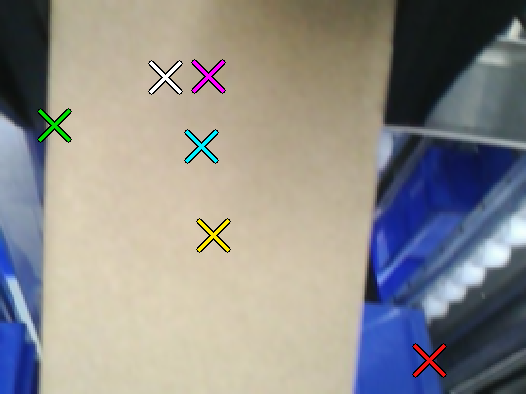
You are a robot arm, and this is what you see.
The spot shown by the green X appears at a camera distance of 8.5 centimeters.
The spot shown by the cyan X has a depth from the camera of 8.6 centimeters.
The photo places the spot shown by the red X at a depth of 54.0 centimeters.
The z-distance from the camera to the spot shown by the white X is 8.6 centimeters.
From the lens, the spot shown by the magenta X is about 8.7 centimeters away.
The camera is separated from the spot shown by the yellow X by 8.6 centimeters.
